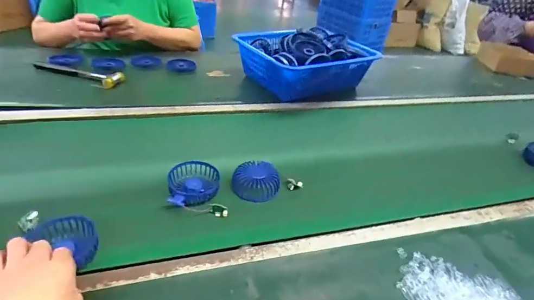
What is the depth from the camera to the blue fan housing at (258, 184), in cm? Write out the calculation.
Edge pixels: (231, 181), (280, 181)
Real span across the view: about 9.1 cm
Apparent span = 280 - 231 = 49 px
Focal length: about 340 px
Depth = focal length * real span / apparent span = 340 * 9.1 / 49 = 63.1 cm
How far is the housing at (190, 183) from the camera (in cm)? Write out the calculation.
Edge pixels: (167, 183), (219, 183)
Real span across the view: about 8.9 cm
Apparent span = 219 - 167 = 52 px
Depth = focal length * real span / apparent span = 340 * 8.9 / 52 = 58.2 cm
